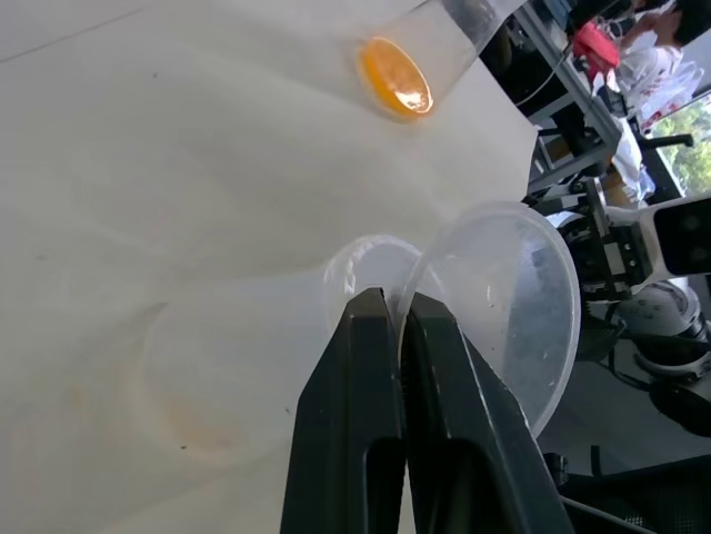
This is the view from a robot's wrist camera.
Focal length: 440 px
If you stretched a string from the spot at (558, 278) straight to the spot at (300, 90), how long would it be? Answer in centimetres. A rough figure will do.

Somewhere around 26 centimetres.

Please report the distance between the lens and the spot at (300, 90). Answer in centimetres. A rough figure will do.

The camera is 33 centimetres from the spot at (300, 90).

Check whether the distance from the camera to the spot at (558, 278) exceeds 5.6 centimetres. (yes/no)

yes

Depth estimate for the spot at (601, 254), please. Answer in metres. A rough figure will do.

That's 0.25 metres.

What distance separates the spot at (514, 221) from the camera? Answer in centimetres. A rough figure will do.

Approximately 12 centimetres.

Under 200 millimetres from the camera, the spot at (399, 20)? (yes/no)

no

